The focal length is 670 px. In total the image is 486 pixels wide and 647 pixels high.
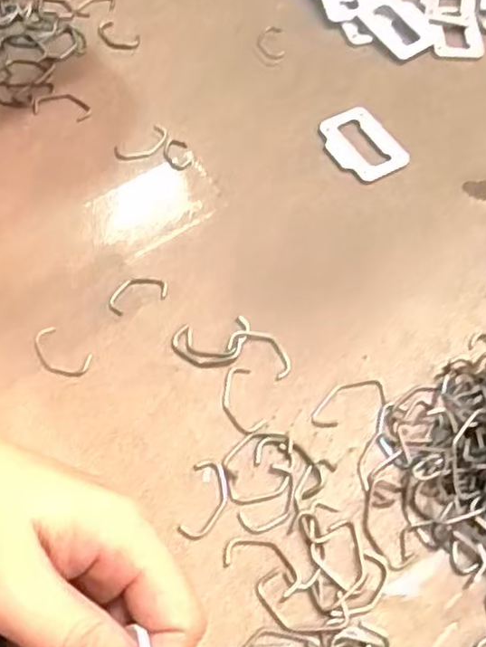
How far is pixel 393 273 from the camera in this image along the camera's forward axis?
1.183ft

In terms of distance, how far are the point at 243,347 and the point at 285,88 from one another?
0.630ft

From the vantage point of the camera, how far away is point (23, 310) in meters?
0.34

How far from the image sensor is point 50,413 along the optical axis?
0.32m

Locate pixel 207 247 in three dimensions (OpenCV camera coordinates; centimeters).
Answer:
(-1.9, -4.2, 36.4)

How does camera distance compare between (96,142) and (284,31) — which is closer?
(96,142)

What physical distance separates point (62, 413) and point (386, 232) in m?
0.20

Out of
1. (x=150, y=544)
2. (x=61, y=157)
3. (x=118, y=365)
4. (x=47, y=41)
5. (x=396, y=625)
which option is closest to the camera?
(x=150, y=544)

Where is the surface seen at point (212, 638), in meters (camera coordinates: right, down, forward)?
(-0.012, 0.125, 0.277)

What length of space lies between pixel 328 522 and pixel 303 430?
4.2cm

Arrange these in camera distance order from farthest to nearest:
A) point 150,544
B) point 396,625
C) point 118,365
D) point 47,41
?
point 47,41, point 118,365, point 396,625, point 150,544

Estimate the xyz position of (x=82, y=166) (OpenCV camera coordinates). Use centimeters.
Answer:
(-9.5, -9.2, 38.8)

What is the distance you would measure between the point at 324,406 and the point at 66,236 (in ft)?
0.54

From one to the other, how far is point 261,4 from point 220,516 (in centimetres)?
35.5

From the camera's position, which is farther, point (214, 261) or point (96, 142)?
point (96, 142)

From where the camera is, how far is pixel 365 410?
12.71 inches

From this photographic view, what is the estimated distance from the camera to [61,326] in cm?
33.8

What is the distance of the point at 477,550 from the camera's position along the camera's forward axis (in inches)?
11.56

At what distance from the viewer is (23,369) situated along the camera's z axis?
0.33 metres

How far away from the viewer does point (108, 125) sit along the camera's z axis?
406mm

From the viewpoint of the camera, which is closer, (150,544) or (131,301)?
(150,544)

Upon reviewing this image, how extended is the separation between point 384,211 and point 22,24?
277mm

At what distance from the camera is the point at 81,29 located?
0.44 m
